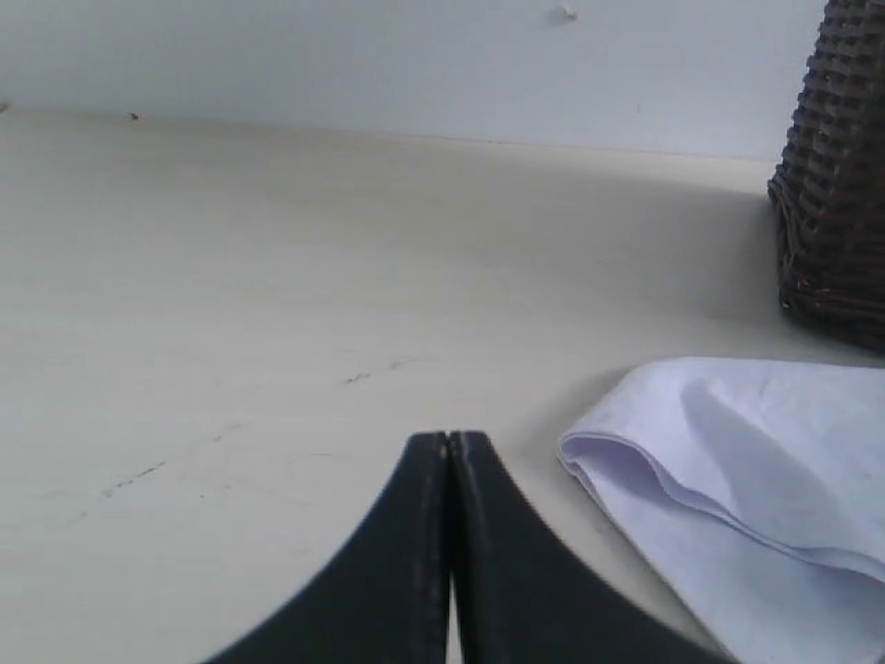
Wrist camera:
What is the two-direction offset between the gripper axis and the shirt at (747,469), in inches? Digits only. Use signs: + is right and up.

5.9, -4.9

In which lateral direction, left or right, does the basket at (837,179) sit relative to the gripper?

right

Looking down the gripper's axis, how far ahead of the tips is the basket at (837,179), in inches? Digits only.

12.3

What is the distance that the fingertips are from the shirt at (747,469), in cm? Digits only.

26.9

